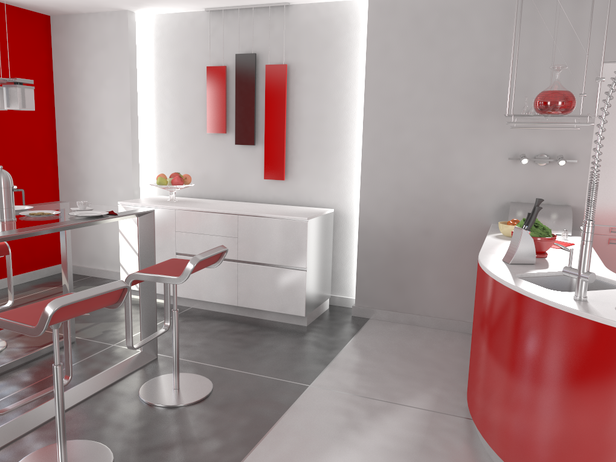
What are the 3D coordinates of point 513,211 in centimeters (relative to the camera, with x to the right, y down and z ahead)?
(144, -14, 375)

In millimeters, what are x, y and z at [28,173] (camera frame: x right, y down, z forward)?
(-2724, -566, 5228)

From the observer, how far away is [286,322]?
170 inches

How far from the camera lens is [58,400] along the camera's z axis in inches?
90.6

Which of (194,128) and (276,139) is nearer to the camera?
(276,139)

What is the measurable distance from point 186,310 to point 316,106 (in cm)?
208

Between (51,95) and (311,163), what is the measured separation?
2.80m

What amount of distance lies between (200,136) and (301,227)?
1.65 meters

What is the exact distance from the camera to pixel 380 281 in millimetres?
4425

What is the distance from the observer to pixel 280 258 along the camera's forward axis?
421cm

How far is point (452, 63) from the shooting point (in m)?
3.97

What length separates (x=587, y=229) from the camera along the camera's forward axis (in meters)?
2.03

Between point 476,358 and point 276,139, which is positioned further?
point 276,139

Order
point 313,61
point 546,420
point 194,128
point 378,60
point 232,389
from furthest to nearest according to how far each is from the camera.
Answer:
point 194,128 → point 313,61 → point 378,60 → point 232,389 → point 546,420

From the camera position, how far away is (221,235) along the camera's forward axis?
14.4 ft

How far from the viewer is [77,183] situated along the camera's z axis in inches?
216

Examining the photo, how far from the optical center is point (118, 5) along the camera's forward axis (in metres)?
4.78

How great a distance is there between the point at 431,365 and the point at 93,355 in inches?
89.0

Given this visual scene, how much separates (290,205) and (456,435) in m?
2.65

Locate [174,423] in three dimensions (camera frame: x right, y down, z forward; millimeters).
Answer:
(-692, 994, 2772)

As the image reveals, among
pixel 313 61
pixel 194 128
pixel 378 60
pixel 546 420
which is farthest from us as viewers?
pixel 194 128

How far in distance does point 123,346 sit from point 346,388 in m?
1.62

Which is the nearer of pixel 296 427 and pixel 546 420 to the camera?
pixel 546 420
